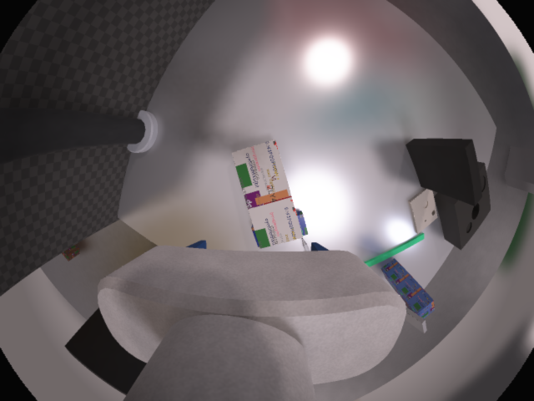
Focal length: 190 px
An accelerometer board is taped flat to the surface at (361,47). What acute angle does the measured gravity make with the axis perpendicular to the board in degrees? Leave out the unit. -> 0
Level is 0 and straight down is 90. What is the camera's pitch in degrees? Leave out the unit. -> 75
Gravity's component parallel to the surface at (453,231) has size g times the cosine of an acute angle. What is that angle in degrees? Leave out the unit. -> 0
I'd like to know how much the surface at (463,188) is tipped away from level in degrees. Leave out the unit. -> 90
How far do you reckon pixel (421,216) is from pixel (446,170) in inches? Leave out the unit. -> 6
